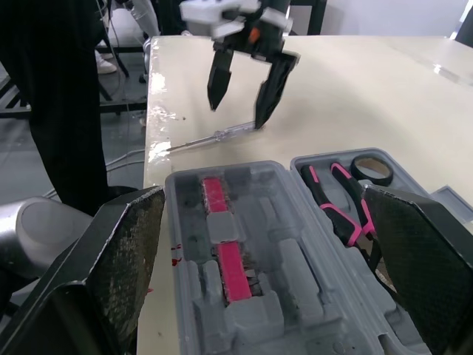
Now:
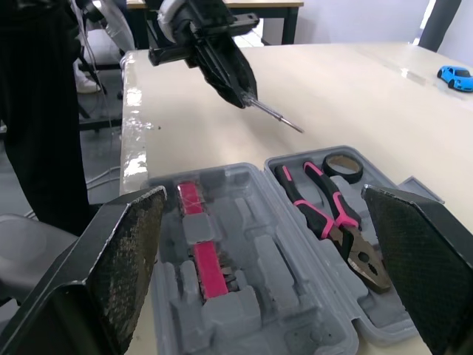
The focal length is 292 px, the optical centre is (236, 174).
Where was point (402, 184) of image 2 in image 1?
[435, 193]
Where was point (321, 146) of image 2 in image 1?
[349, 147]
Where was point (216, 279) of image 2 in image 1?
[239, 281]
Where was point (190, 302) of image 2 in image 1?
[213, 303]
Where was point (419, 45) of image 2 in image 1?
[456, 39]
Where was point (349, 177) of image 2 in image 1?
[379, 182]
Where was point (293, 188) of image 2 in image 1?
[319, 191]
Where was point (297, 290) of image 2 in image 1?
[321, 299]
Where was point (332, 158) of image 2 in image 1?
[361, 160]
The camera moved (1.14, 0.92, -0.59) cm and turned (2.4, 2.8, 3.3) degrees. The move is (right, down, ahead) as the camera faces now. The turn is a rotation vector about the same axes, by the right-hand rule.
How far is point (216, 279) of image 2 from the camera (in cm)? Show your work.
In image 1: (239, 281)
Lens distortion: small
Corrected for the turn = (239, 281) rotated by (-2.4, -2.8, -3.3) degrees = (231, 295)
Shift in y = 295 - 279 = 16 px
Pixels from centre = 295 - 174 = 121 px
Depth = (focal length * move down - pixels from centre * move ahead) / shift = (292 * 0.92 - 121 * (-0.59)) / 16 = (268.64 - (-71.39)) / 16 = 340.03 / 16 = 21.3 cm
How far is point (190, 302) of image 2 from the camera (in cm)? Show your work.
In image 1: (213, 303)
Lens distortion: small
Corrected for the turn = (213, 303) rotated by (-2.4, -2.8, -3.3) degrees = (206, 320)
Shift in y = 320 - 302 = 18 px
Pixels from centre = 320 - 174 = 146 px
Depth = (focal length * move down - pixels from centre * move ahead) / shift = (292 * 0.92 - 146 * (-0.59)) / 18 = (268.64 - (-86.14)) / 18 = 354.78 / 18 = 19.7 cm
